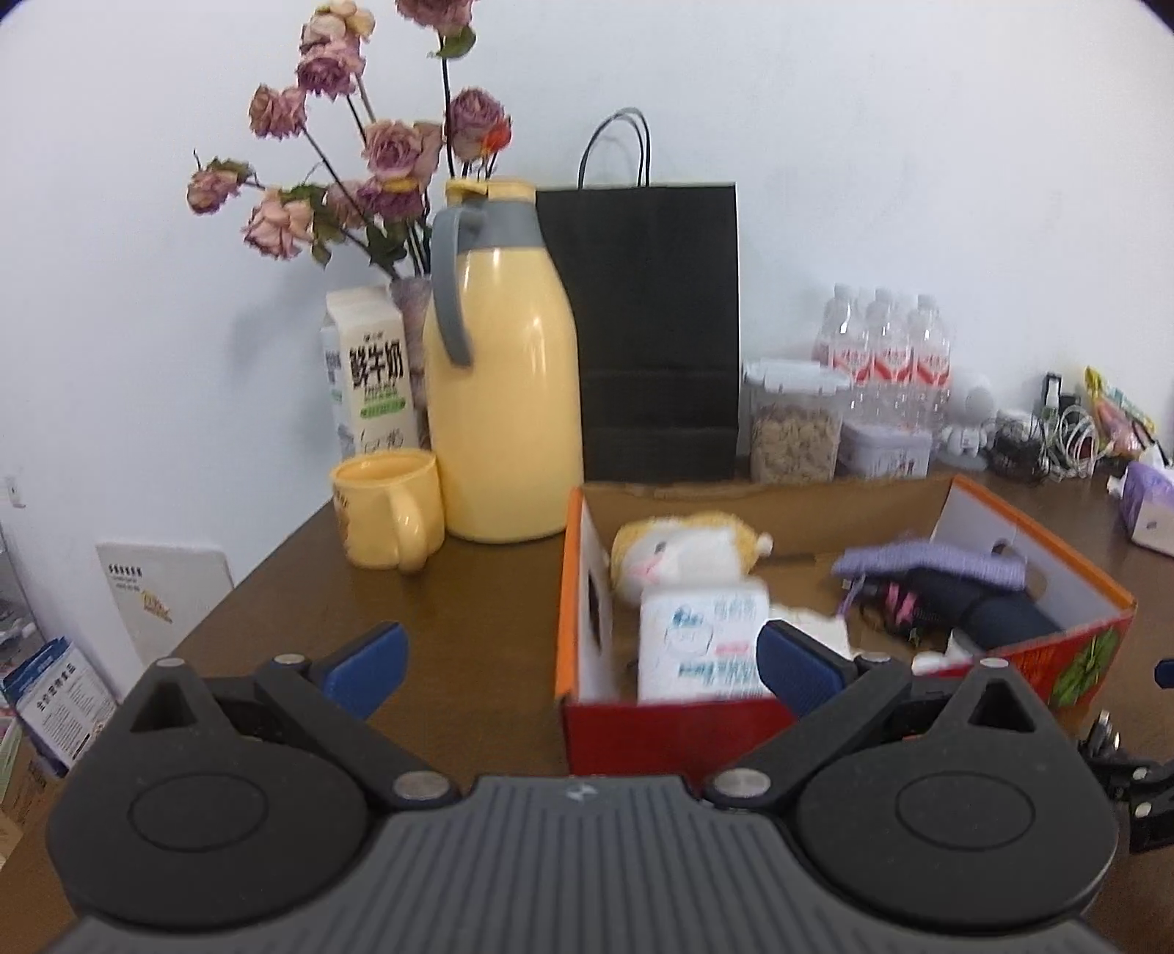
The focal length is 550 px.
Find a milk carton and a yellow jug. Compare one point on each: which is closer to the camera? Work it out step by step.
Milk carton: pixel (370, 378), depth ≈ 51.5 cm
Yellow jug: pixel (502, 396), depth ≈ 43.4 cm
Depths: 43.4 < 51.5
Closer: yellow jug
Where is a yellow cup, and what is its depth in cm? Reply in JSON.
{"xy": [389, 510], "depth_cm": 39.8}
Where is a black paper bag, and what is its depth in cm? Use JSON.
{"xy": [649, 330], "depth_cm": 55.1}
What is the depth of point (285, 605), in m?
0.381
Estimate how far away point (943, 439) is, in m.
0.645
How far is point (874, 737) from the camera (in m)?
0.074
